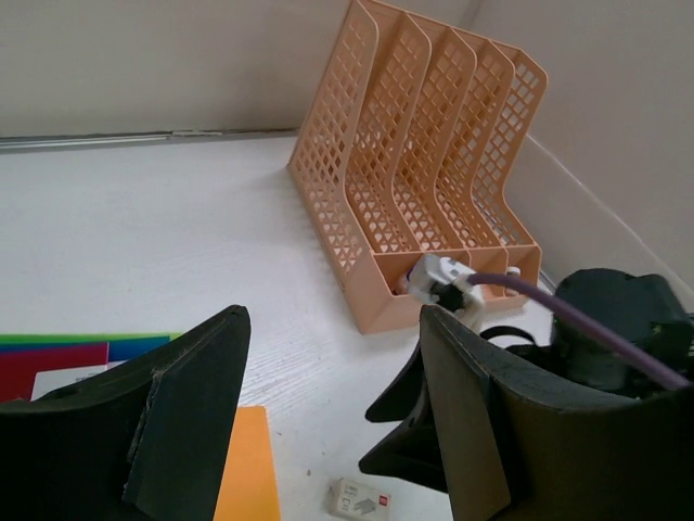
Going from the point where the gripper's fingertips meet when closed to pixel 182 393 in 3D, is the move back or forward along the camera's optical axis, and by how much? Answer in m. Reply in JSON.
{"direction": "back", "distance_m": 0.059}

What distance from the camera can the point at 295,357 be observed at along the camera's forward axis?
485mm

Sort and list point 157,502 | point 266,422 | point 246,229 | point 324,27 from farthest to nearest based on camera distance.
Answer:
1. point 324,27
2. point 246,229
3. point 266,422
4. point 157,502

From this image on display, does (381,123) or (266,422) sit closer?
(266,422)

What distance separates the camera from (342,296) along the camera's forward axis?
0.569 metres

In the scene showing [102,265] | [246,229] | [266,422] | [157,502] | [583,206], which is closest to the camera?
[157,502]

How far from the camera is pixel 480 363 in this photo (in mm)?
90

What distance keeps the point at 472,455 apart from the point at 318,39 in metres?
0.735

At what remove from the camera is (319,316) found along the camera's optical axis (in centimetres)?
53.4

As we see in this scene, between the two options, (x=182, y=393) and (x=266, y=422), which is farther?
(x=266, y=422)

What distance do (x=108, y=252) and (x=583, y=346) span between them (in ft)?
1.553

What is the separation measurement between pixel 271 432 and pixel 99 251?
0.911 ft

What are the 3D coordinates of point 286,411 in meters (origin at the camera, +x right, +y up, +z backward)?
(-0.066, -0.151, -0.441)

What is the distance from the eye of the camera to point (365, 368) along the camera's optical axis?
1.683ft

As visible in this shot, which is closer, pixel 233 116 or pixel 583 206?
pixel 233 116

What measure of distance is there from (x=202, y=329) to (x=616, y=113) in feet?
2.646

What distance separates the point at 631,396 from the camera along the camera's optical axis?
265 mm

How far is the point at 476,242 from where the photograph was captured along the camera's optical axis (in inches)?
26.35

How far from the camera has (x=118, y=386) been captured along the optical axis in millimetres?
77

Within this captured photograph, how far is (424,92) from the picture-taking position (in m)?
0.640

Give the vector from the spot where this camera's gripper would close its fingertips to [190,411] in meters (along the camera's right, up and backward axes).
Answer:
(-0.030, -0.016, 0.054)

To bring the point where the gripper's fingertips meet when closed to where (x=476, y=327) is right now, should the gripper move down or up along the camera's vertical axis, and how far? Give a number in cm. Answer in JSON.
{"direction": "down", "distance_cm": 2.5}

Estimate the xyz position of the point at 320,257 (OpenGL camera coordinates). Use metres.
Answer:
(-0.042, 0.013, -0.599)

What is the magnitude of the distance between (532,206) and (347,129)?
0.480 metres

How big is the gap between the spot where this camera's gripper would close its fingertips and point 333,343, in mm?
376

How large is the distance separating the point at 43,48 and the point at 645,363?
2.133 ft

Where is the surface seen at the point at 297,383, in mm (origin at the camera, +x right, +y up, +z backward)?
(-58, -128, -466)
